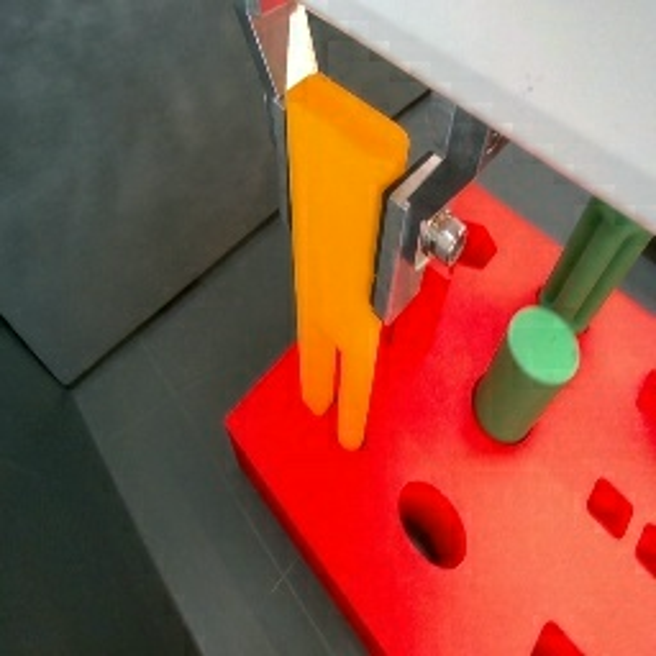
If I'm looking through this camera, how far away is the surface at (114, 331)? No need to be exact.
Roughly 30 centimetres from the viewpoint.
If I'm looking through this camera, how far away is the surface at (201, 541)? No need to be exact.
Roughly 25 centimetres from the viewpoint.
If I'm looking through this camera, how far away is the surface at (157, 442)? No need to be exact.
Roughly 27 centimetres from the viewpoint.
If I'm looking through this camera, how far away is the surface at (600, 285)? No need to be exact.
Roughly 22 centimetres from the viewpoint.
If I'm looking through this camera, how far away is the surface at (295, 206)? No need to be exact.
Roughly 14 centimetres from the viewpoint.
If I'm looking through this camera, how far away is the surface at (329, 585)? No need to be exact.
Roughly 21 centimetres from the viewpoint.
